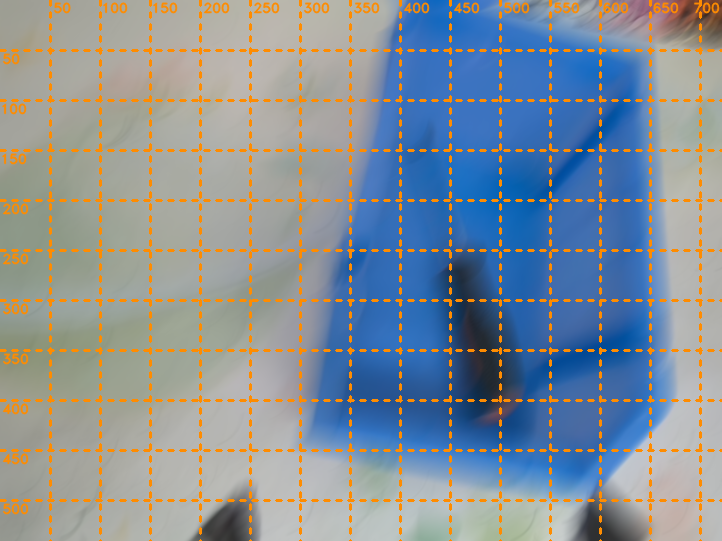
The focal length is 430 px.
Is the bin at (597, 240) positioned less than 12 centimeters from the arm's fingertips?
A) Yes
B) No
B

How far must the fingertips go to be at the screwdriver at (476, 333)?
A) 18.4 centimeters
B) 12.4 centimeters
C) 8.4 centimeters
A

